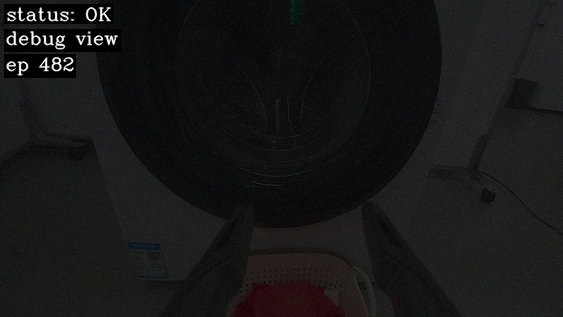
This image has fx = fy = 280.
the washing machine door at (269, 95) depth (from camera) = 17.3 inches
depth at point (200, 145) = 16.8 inches
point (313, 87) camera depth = 16.8 inches
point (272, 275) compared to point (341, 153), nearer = Point (341, 153)
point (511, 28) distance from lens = 36.3 inches
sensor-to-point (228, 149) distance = 17.9 inches
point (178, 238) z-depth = 20.8 inches
